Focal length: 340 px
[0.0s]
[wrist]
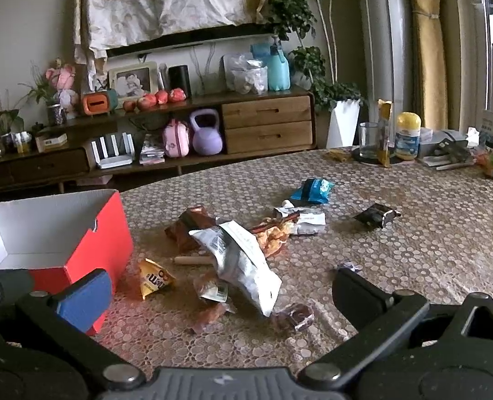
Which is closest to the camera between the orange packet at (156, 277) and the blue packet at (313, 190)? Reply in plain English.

Comparing how far the orange packet at (156, 277) and the blue packet at (313, 190) are from the camera, the nearer is the orange packet.

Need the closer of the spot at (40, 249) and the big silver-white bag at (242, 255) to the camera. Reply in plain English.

Comparing the spot at (40, 249) with the big silver-white bag at (242, 255), the nearer to the camera is the big silver-white bag at (242, 255).

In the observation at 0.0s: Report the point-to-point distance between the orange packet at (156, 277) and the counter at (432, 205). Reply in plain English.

The estimated distance from the counter at (432, 205) to the orange packet at (156, 277) is 49.8 cm.

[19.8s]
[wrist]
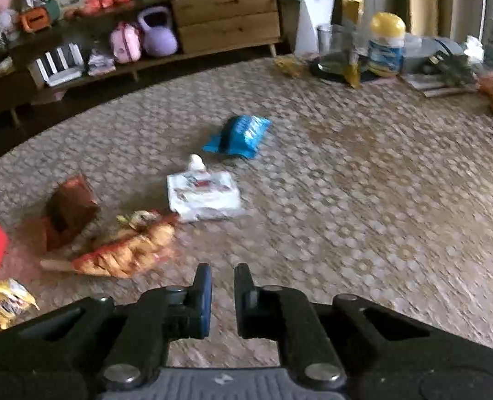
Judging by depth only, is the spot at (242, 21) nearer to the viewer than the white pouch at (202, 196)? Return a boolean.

false

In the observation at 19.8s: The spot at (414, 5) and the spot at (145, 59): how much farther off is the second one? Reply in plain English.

From the viewpoint, the spot at (145, 59) is farther than the spot at (414, 5) by approximately 31.0 cm.

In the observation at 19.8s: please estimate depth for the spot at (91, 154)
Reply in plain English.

The camera's distance to the spot at (91, 154) comes out to 49.8 cm.

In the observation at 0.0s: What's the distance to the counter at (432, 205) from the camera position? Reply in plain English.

The counter at (432, 205) is at a depth of 58.1 cm.

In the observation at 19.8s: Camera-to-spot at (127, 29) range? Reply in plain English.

The camera sees the spot at (127, 29) at a depth of 150.6 cm.

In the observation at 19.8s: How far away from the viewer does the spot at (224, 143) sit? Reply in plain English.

Measured from the camera, the spot at (224, 143) is 43.3 cm away.

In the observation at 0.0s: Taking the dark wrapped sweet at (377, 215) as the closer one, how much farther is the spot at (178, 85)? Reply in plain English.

With the dark wrapped sweet at (377, 215) set to zero depth, the spot at (178, 85) sits at 148.9 cm.

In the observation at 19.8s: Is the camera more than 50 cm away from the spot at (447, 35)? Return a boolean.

true

